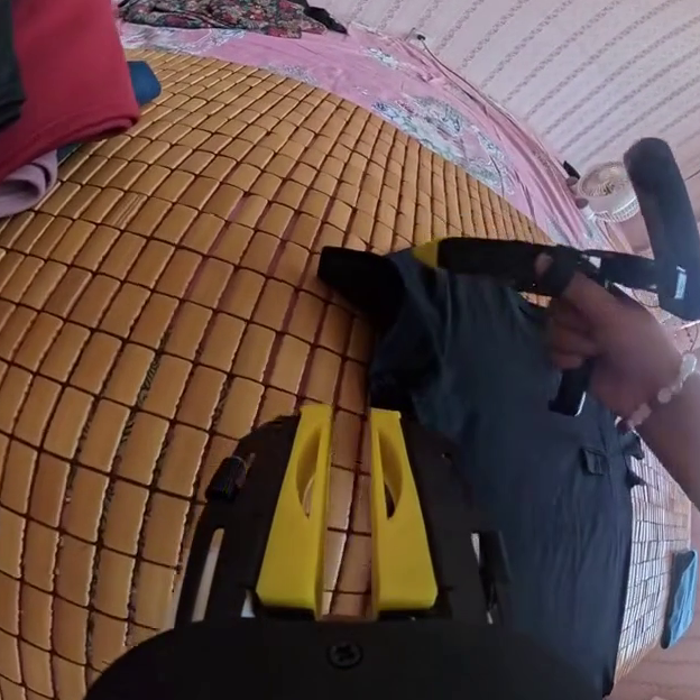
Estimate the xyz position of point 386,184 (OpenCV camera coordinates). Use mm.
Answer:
(41, -197, 350)

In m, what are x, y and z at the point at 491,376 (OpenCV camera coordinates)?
(0.140, 0.023, 0.292)

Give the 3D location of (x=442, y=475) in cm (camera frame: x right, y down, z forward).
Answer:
(2.7, 3.6, 8.4)

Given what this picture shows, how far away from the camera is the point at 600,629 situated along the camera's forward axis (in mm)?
231

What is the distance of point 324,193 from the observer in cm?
29.3

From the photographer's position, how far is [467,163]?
51.5cm

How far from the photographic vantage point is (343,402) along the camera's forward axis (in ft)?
0.70

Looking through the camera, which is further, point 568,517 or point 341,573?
point 568,517

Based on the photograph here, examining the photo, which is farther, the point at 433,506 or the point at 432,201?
the point at 432,201

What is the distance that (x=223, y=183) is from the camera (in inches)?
9.74

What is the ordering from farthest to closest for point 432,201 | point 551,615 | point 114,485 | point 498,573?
point 432,201, point 551,615, point 114,485, point 498,573

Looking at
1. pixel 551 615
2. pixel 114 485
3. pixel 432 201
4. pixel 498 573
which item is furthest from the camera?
pixel 432 201

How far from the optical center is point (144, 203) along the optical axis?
0.21 m

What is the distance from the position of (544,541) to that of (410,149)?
541mm

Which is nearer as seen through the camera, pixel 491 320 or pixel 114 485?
pixel 114 485

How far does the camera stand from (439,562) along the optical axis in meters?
0.06

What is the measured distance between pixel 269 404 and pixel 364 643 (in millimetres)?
161

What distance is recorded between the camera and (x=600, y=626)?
0.23 meters

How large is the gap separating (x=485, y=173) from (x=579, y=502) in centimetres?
57.7

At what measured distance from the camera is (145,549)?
12.5 cm

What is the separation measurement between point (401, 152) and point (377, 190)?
14.0 centimetres

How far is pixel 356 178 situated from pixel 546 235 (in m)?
0.45

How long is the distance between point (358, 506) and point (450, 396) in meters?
0.12
